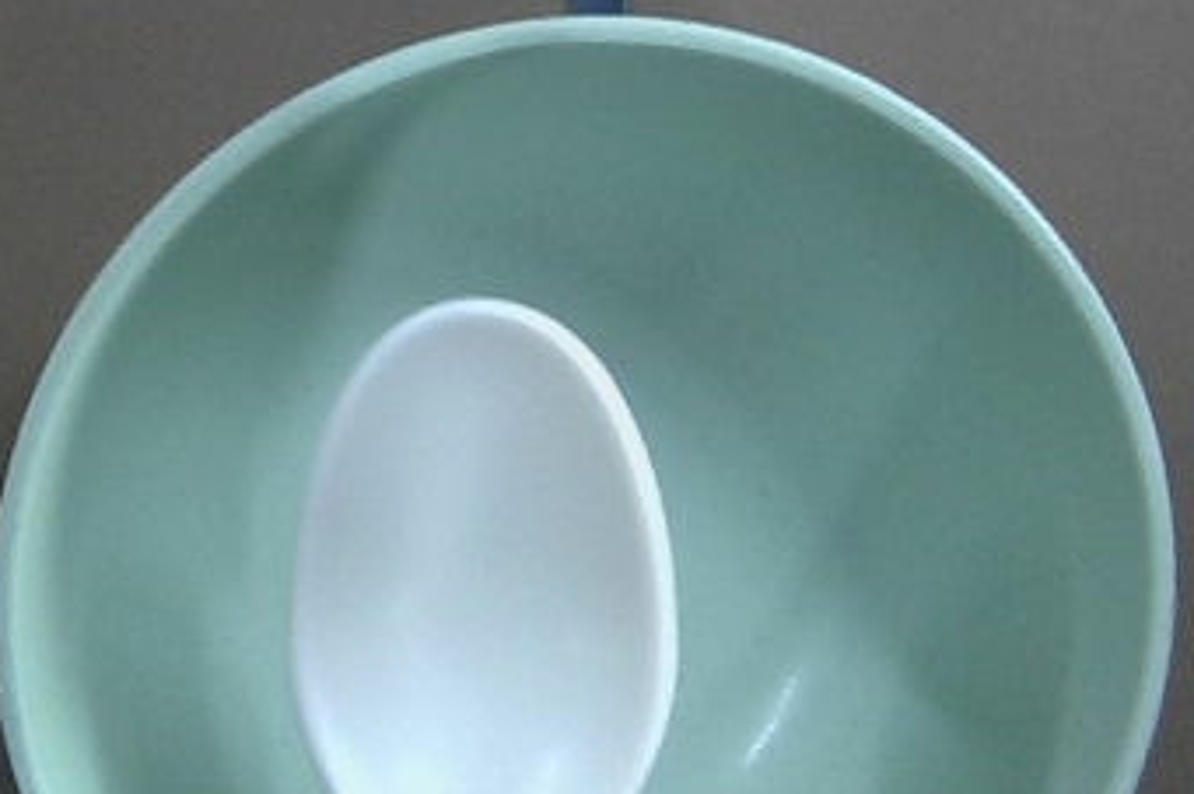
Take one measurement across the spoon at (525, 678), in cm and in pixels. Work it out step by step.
Actual size ≈ 3.8 cm
Edges: (295, 678), (674, 678)
Size in pixels = 674 - 295 = 379 px
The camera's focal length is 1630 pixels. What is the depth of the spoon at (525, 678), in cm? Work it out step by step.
Distance from the camera = focal length · actual size / size in pixels = 1630 · 3.8 / 379 = 16.3 cm
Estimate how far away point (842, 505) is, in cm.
22.7
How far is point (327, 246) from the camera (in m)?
0.218
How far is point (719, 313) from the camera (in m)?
0.227
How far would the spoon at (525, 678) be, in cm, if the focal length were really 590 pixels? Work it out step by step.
Distance from the camera = focal length · actual size / size in pixels = 590 · 3.8 / 379 = 5.9 cm
